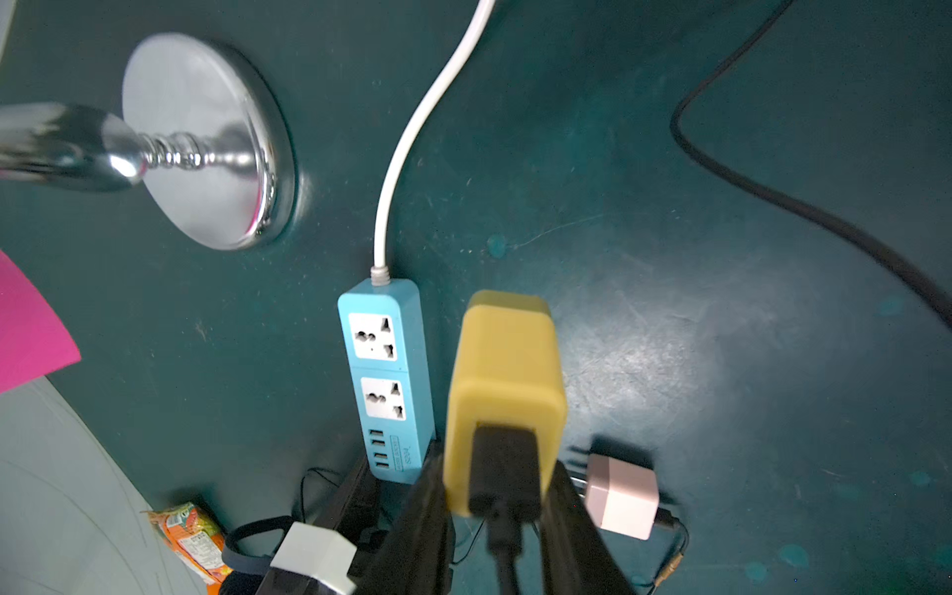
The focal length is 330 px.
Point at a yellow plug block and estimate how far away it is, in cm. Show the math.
Pixel: (507, 389)
Opposite edges: (448, 400), (566, 410)
Span in pixels = √((566 - 448)² + (410 - 400)²) = 118 px
Physical span ≈ 2.6 cm
Distance from the camera = focal length · physical span / span in pixels = 330 · 2.6 / 118 = 7.3 cm
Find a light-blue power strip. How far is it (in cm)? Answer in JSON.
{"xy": [382, 315], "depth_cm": 23.2}
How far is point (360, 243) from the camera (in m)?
0.262
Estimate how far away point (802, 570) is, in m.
0.228
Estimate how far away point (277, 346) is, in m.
0.330
